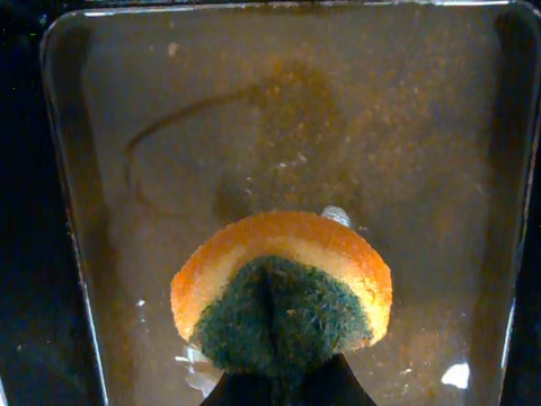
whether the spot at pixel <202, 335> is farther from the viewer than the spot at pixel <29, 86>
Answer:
No.
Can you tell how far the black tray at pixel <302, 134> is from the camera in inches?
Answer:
5.2in.
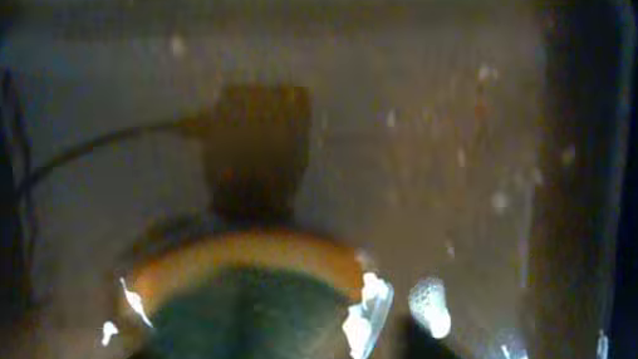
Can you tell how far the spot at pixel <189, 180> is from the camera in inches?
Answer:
4.0in.
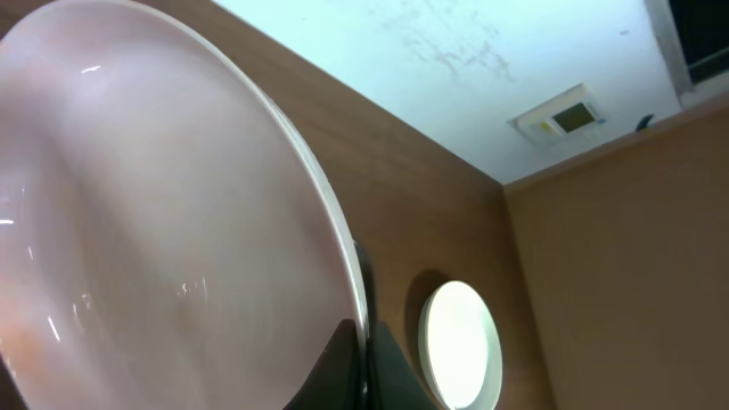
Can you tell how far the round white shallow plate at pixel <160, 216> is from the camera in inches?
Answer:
5.1in.
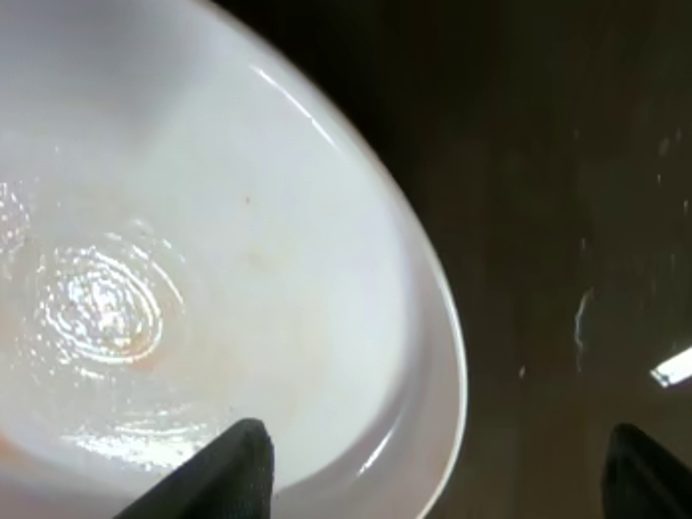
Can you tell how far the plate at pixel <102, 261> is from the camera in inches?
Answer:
6.2in.
